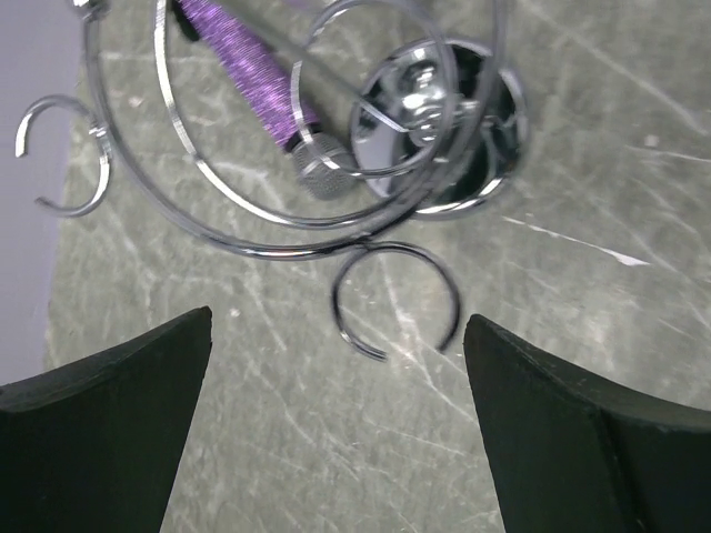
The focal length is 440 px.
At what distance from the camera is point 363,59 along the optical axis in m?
0.376

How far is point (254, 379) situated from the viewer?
1.519 ft

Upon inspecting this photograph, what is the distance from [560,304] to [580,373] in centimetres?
28.3

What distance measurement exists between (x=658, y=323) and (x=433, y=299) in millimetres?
172

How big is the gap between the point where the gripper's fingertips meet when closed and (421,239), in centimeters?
24.5

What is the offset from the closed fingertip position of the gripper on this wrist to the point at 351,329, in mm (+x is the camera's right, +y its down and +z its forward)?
(4, 39, 267)

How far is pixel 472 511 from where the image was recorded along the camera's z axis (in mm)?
401

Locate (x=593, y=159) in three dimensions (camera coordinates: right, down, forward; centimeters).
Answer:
(18.2, -8.3, 32.7)

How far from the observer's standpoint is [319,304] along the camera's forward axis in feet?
1.393

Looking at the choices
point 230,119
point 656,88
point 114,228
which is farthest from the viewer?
point 114,228

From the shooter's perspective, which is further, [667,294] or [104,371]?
[667,294]

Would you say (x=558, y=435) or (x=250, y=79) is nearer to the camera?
(x=558, y=435)

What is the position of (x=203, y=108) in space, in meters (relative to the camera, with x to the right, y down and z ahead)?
(-0.152, -0.164, 0.439)

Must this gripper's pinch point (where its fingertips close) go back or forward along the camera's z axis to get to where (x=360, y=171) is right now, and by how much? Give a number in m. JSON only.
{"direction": "forward", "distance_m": 0.221}

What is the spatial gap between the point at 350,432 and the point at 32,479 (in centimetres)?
39.0

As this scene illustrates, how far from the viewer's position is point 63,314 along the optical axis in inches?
21.75

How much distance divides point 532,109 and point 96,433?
353mm

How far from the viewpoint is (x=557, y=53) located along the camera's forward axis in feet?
1.067

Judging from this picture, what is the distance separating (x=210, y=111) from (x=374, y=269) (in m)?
0.231

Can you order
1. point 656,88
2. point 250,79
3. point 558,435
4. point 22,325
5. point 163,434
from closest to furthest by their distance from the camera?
point 558,435, point 163,434, point 656,88, point 250,79, point 22,325

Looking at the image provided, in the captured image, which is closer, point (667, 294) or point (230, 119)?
point (667, 294)

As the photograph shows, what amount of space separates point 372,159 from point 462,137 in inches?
2.94

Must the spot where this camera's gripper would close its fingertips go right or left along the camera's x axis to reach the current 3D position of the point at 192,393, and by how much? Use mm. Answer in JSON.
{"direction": "left", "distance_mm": 44}

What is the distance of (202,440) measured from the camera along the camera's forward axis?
0.501 metres

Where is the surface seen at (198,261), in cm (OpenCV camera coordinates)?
(-16.8, -0.8, 46.8)

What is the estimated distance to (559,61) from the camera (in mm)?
326

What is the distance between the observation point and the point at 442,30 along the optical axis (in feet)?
1.151
